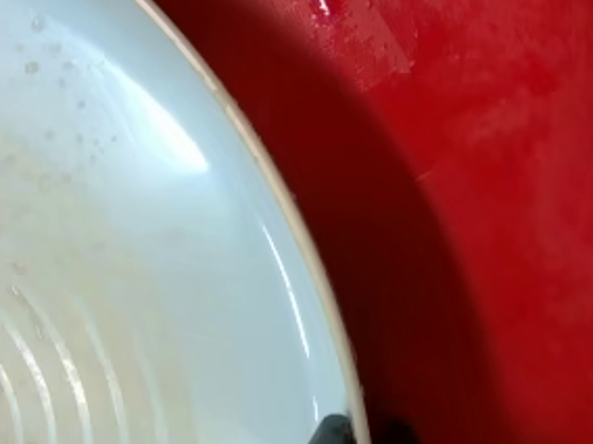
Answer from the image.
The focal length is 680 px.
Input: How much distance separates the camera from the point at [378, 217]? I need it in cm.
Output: ~9.5 centimetres.
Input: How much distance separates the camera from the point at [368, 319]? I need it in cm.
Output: ~9.8 centimetres.
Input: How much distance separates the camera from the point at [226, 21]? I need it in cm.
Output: ~9.8 centimetres.
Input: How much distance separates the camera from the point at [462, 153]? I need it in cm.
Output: ~9.0 centimetres.
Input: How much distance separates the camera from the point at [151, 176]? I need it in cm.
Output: ~10.5 centimetres.
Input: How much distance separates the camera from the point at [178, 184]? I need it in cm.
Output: ~10.4 centimetres.
